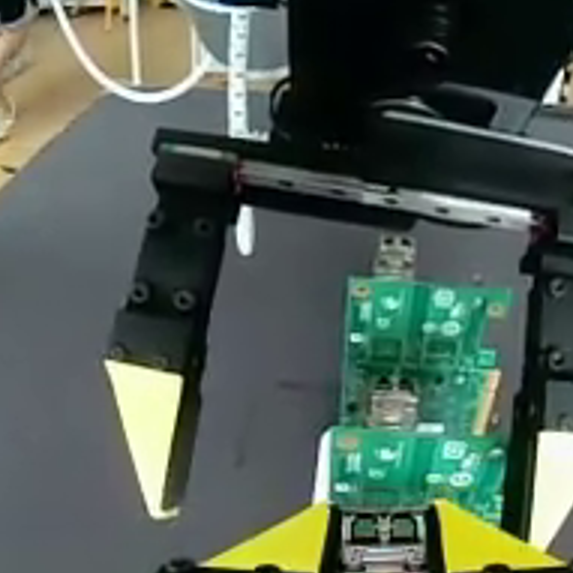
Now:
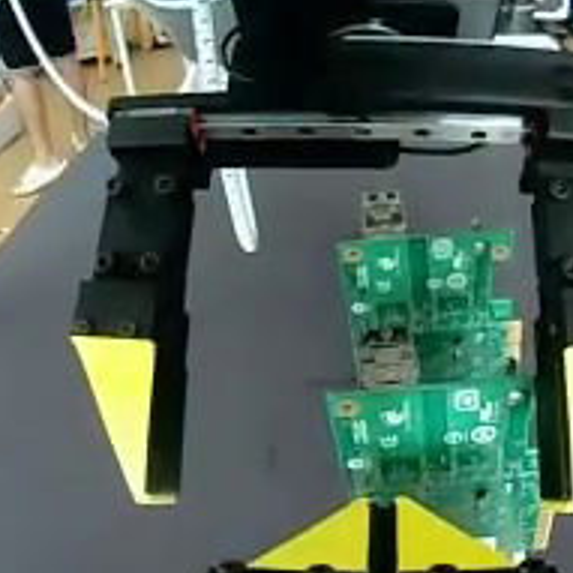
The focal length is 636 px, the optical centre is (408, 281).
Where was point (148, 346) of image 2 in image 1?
[176, 380]
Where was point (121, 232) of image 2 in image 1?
[157, 265]
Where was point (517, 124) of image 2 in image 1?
[528, 216]
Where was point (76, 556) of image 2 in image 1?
[46, 528]
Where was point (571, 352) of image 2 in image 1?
[545, 435]
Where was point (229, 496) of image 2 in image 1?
[199, 490]
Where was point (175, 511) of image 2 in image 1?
hidden
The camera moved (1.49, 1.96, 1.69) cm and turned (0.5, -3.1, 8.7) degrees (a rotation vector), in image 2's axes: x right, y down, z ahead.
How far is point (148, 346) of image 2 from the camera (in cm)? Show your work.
In image 1: (176, 380)
Lens distortion: too large to triangulate
Depth by eye ~ 12.8 cm
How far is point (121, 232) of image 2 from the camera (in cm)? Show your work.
In image 1: (157, 265)
Lens distortion: too large to triangulate
Depth by eye ~ 14.1 cm
